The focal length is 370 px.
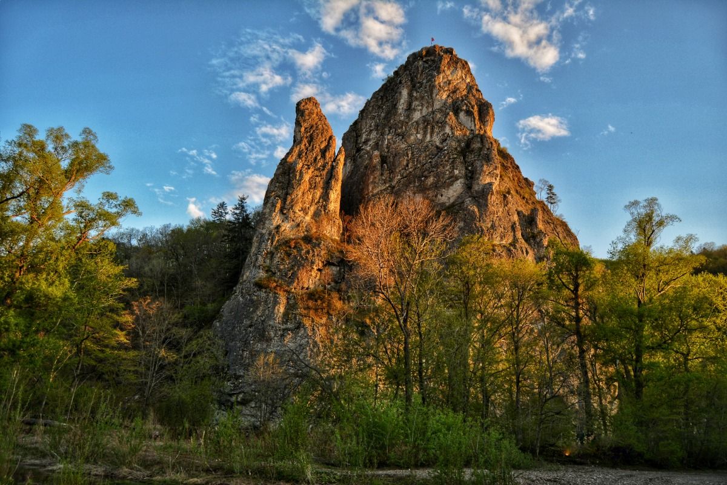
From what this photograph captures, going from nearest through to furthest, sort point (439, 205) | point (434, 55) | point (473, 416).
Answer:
point (473, 416)
point (439, 205)
point (434, 55)

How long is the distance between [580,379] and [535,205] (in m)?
46.0

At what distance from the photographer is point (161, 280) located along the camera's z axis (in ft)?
156

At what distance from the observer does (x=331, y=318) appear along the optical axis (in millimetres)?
36375

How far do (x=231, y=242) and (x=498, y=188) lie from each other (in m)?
35.3

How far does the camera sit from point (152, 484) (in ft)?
18.6

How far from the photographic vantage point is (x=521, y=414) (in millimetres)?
16594

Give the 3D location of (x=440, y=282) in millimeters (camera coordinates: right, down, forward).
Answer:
(3555, 1826, 17125)

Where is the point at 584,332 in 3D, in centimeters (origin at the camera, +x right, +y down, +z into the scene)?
(1098, 447, 1850)

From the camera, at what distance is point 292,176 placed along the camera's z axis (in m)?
45.2

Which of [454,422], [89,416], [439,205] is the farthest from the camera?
[439,205]

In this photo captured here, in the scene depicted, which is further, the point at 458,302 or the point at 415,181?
the point at 415,181

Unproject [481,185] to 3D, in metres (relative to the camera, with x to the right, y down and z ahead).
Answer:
(14.63, -7.11, 46.19)

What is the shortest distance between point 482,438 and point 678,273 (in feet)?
51.9

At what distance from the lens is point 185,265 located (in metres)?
51.2

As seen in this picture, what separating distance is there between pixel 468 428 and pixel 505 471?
128 inches

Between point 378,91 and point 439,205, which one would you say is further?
point 378,91

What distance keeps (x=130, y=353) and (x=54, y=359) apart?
441 centimetres

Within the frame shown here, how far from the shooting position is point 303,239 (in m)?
42.0

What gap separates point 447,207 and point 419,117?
15810 millimetres

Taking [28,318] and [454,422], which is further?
[28,318]

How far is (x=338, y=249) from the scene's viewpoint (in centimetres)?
4350

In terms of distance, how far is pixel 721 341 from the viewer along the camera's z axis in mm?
17656
